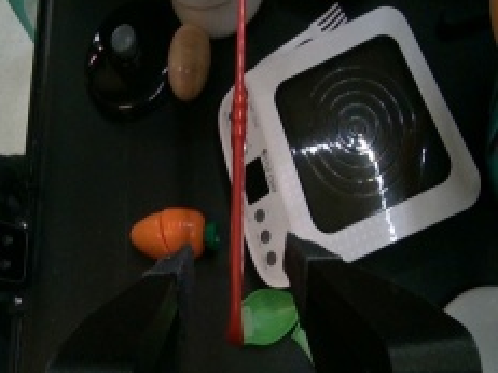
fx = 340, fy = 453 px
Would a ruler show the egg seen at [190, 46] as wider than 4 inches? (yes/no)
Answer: No.
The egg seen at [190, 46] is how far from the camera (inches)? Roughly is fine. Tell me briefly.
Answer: It's about 13 inches away.
